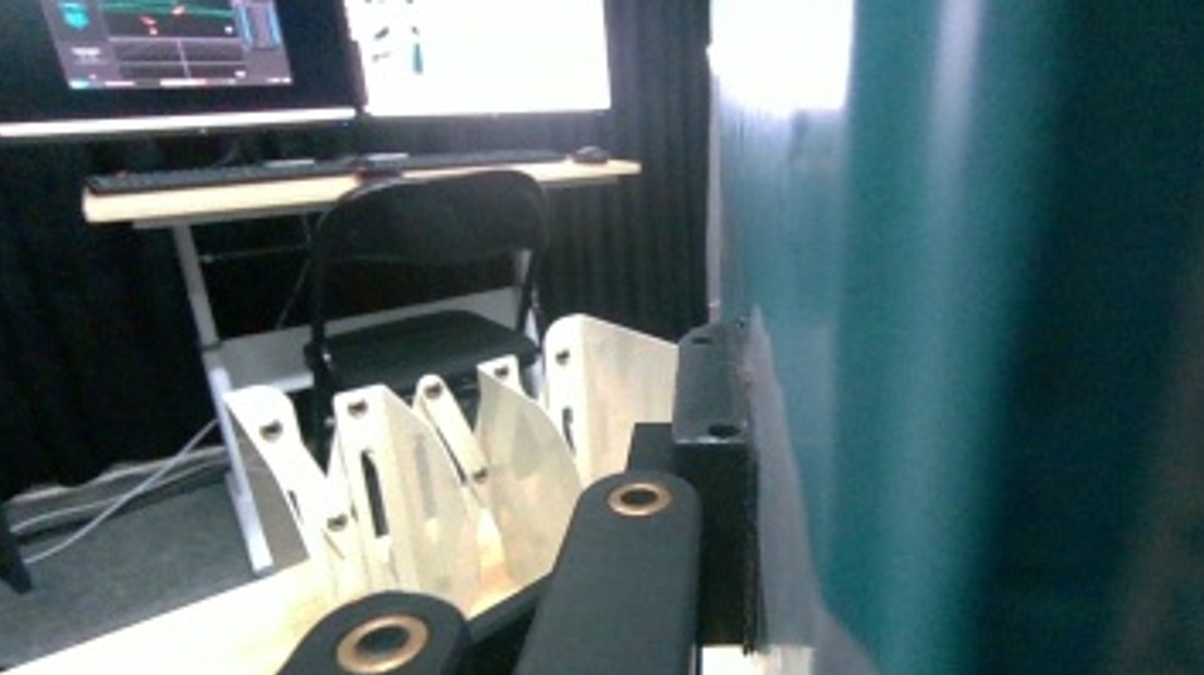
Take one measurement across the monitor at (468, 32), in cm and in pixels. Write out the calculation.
True span ≈ 59.5 cm
Edges: (349, 32), (605, 32)
Span in the image = 605 − 349 = 256 px
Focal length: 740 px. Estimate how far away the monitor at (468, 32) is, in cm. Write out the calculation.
Distance from the camera = focal length × true span ÷ span in the image = 740 × 59.5 ÷ 256 = 172.0 cm
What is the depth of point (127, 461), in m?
1.73
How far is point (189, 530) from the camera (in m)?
1.62
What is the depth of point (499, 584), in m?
0.45
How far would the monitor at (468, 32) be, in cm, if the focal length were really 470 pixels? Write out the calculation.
Distance from the camera = focal length × true span ÷ span in the image = 470 × 59.5 ÷ 256 = 109.2 cm
